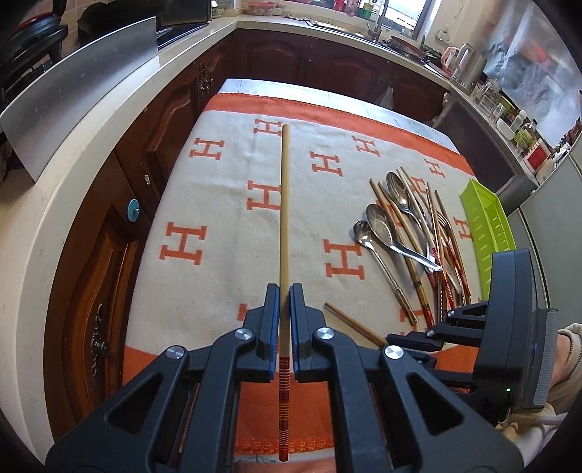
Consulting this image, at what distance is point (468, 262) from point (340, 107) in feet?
1.337

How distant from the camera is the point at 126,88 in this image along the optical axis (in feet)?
0.676

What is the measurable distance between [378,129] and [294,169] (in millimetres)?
250

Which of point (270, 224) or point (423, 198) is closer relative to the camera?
point (270, 224)

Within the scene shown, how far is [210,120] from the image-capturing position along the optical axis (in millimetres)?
331

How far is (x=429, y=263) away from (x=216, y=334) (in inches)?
9.31

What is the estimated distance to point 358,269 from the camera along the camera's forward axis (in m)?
0.237

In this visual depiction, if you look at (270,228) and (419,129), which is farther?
(419,129)

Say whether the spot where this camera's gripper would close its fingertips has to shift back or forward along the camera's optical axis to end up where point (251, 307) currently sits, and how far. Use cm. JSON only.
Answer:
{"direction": "forward", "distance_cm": 6.8}

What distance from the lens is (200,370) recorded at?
6.2 cm

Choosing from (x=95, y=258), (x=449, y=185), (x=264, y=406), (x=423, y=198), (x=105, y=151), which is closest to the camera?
(x=264, y=406)

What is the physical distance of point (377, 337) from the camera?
0.197 metres

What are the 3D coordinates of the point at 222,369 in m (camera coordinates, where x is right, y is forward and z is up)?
(-0.020, 0.058, -0.044)

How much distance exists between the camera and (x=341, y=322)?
0.666 ft

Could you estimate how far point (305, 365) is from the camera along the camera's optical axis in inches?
2.72

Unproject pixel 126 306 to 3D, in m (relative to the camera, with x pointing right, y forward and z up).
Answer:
(-0.239, 0.260, -0.117)

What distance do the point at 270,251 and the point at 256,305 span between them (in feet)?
0.193

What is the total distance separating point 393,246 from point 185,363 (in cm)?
25.8

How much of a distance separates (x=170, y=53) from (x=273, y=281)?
450mm

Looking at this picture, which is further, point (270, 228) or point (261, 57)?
point (261, 57)

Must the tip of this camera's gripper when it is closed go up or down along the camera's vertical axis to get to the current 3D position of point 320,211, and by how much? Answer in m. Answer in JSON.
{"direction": "up", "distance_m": 0.055}

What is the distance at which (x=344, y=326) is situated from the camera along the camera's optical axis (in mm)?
201

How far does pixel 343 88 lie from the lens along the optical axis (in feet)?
2.884

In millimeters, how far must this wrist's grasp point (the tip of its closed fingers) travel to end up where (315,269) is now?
104

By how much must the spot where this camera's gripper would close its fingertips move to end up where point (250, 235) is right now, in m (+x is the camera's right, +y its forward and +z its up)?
(-0.037, 0.106, 0.028)

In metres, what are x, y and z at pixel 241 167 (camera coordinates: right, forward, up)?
(-0.058, 0.285, 0.080)

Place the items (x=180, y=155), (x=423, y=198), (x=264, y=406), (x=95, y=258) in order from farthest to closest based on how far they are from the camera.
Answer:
1. (x=423, y=198)
2. (x=180, y=155)
3. (x=95, y=258)
4. (x=264, y=406)
